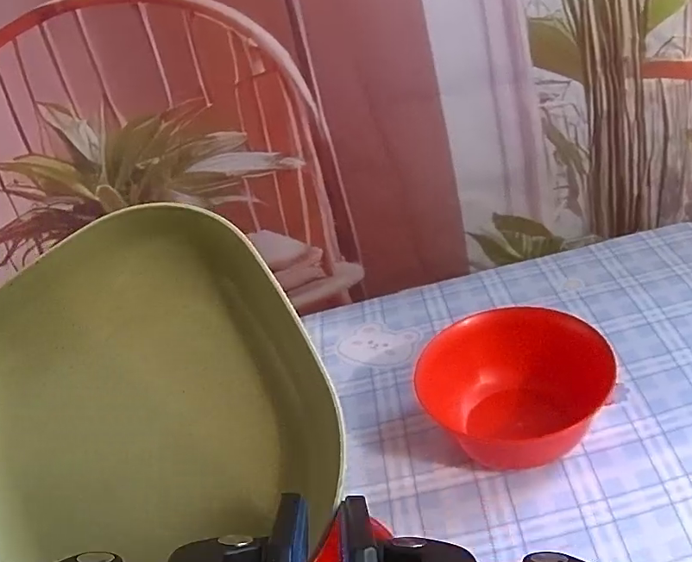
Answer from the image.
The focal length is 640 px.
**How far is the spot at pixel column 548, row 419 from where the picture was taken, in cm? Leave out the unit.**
38.4

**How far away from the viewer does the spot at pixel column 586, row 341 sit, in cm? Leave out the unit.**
37.6

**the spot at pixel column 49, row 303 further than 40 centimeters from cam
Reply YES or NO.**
NO.

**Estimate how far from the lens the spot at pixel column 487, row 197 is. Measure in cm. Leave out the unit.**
65.2

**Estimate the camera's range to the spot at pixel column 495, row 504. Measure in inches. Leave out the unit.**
13.6

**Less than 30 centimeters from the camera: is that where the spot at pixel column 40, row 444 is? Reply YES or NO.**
YES.

